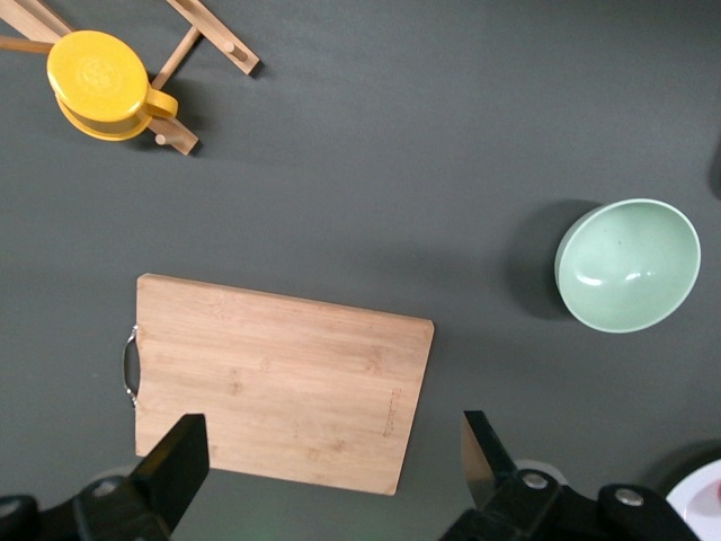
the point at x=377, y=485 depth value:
55 centimetres
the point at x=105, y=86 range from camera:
34 centimetres
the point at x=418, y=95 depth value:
43 centimetres
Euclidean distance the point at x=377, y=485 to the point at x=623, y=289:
37 centimetres
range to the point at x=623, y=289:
46 centimetres
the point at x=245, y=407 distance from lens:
52 centimetres
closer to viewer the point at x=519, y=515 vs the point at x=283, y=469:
the point at x=519, y=515
